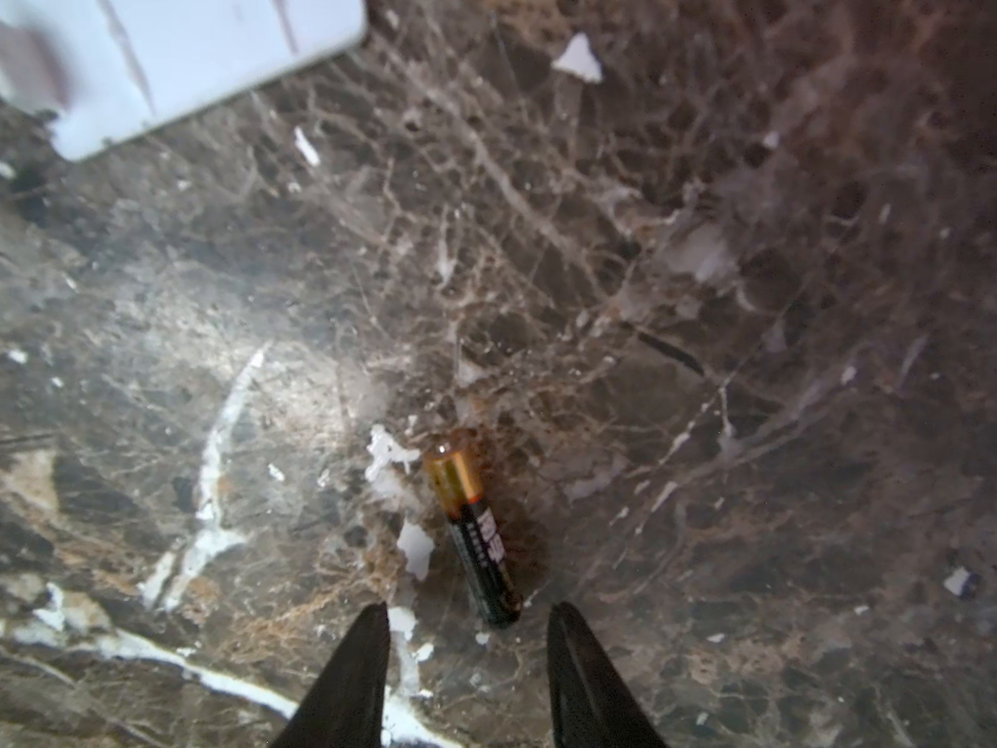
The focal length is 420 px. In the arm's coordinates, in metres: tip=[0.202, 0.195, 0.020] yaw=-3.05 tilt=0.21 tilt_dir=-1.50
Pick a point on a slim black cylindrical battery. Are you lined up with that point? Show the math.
Slim black cylindrical battery: pixel (451, 463)
Spot straight below the gripper: (460, 591)
Gap right in the picture ≈ -0.002 m
Gap up in the picture ≈ 0.036 m
Picture right, in the arm's axes = (cos(yaw), sin(yaw)) = (cos(-3.05), sin(-3.05)) = (-0.996, -0.091)
Picture up, in the arm's axes = (-sin(yaw), cos(yaw)) = (0.091, -0.996)
Move = gap right * picture right + gap up * picture up = -0.002 * (-0.996, -0.091) + 0.036 * (0.091, -0.996) = (0.005, -0.036) m
Target = tip + move = (0.202, 0.195) + (0.005, -0.036) = (0.207, 0.159) m
Distance to move = sqrt(0.005^2 + (-0.036)^2) = 0.036 m
Lined up (within 0.02 m)? 0.036 >= 0.02, so no
